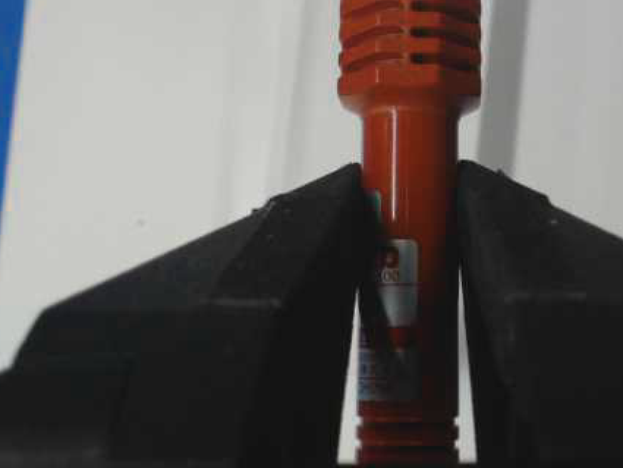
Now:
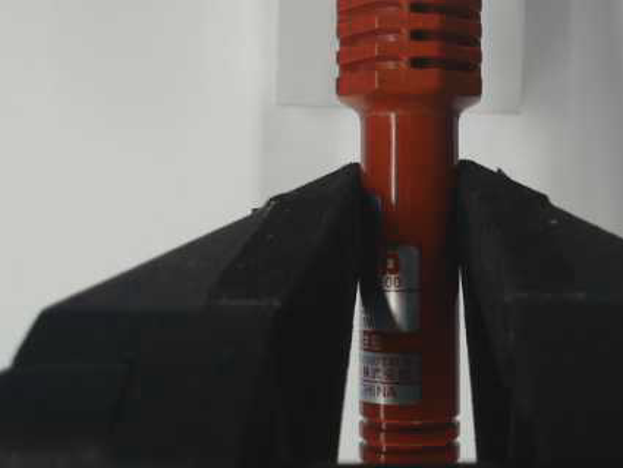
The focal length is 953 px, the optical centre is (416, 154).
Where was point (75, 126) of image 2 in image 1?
hidden
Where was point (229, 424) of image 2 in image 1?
on the gripper
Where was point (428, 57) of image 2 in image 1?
moved
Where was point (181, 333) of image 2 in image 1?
on the gripper
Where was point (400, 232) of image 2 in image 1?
moved
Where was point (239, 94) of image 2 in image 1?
hidden
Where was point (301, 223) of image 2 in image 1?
on the gripper
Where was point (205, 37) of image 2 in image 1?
hidden
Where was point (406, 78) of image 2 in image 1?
moved
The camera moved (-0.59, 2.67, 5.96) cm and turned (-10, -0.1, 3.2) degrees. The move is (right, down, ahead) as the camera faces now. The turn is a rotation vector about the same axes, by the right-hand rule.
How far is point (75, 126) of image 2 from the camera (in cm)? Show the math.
Match in image 1: hidden, so can't triangulate
Depth by eye ≈ 23.1 cm
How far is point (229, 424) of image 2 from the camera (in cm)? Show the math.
Match in image 1: it moves with the camera, so can't triangulate
Depth by eye ≈ 7.0 cm
